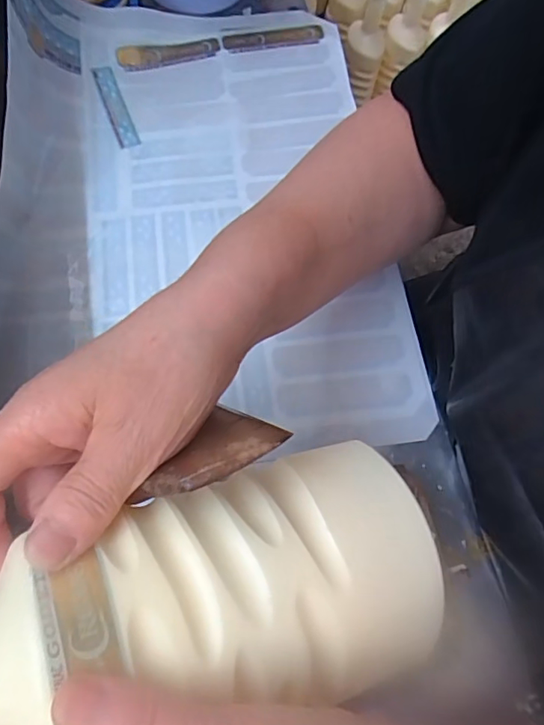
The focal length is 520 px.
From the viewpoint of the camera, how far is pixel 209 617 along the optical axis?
18.5 cm

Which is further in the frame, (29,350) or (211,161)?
(211,161)

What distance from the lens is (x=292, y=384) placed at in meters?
0.370

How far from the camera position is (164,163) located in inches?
16.85

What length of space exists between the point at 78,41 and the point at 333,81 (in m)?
0.221

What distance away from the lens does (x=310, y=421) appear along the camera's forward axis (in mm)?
364

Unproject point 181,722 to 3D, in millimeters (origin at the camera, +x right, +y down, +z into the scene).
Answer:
(-29, 110, 156)

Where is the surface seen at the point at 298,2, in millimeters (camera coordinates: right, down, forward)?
(21, -331, 497)

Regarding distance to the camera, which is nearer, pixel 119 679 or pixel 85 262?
pixel 119 679

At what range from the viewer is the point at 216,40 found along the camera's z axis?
0.478m

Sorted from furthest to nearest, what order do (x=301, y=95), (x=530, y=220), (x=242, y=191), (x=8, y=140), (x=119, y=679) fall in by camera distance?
1. (x=301, y=95)
2. (x=242, y=191)
3. (x=8, y=140)
4. (x=530, y=220)
5. (x=119, y=679)

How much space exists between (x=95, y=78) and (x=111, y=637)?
44.8 cm

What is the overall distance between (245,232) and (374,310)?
187mm

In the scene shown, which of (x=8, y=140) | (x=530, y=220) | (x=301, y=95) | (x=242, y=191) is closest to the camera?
(x=530, y=220)

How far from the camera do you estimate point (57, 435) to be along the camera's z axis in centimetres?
18.8

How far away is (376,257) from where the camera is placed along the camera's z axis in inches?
12.09

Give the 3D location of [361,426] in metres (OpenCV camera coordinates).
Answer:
(0.059, 0.046, 0.368)

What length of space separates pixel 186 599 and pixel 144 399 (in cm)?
7.4

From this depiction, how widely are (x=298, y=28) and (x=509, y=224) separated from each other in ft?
1.107

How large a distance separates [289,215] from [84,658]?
0.643ft

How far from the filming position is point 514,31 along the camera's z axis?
264mm

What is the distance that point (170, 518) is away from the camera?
0.202 m

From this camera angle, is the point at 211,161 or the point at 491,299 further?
the point at 211,161
